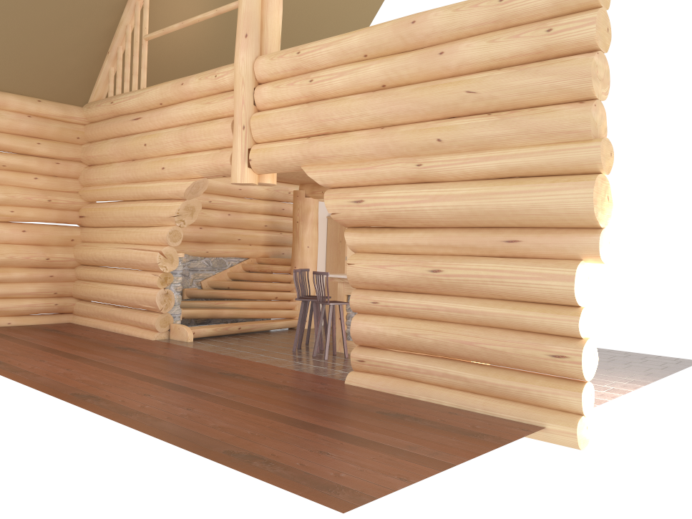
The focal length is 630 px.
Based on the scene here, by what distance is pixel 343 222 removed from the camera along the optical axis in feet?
26.6

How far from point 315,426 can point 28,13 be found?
9.48 m

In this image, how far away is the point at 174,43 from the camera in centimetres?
1313

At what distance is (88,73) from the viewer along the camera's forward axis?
12.5 m

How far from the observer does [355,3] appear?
15095mm

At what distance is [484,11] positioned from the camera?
681cm

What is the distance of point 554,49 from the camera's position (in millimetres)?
6352

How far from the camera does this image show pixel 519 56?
6609 mm

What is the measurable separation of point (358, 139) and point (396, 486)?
4.65 metres

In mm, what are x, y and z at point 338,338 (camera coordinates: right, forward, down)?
(-116, 10342, 1281)

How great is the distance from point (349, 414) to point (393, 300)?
166 centimetres

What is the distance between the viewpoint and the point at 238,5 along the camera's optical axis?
31.0ft

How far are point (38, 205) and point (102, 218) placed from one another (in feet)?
4.21

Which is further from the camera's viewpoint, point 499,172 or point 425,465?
point 499,172

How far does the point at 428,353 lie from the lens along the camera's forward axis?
724 centimetres

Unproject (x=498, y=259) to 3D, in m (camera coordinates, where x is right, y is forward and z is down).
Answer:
(1.61, 6.68, 0.00)

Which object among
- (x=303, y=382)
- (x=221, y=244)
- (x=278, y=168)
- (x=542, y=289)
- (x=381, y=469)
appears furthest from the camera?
(x=221, y=244)

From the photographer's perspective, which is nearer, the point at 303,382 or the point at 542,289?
the point at 542,289

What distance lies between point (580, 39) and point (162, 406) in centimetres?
551

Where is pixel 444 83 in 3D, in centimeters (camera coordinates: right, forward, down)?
(111, 712, -198)

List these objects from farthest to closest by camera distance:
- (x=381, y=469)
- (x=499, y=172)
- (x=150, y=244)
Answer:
(x=150, y=244) → (x=499, y=172) → (x=381, y=469)

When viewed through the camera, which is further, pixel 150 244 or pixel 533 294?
pixel 150 244

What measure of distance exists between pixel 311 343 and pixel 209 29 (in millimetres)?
7087
